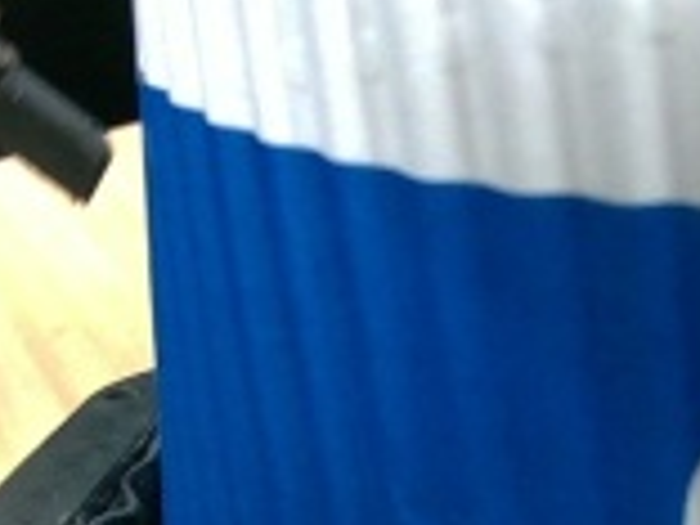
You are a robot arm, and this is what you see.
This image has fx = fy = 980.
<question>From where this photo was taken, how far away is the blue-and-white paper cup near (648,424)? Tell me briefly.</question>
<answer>Close to 4.5 cm.</answer>
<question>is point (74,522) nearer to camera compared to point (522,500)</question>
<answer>No.</answer>
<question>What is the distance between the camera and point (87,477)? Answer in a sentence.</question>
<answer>It's roughly 7.5 cm from the lens.</answer>
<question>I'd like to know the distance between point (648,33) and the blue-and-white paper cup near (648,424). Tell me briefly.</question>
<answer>About 1.8 cm.</answer>
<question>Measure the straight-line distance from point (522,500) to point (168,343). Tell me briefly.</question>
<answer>Roughly 2.7 cm.</answer>
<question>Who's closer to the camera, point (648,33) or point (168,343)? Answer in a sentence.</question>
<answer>Point (648,33) sits closer.</answer>
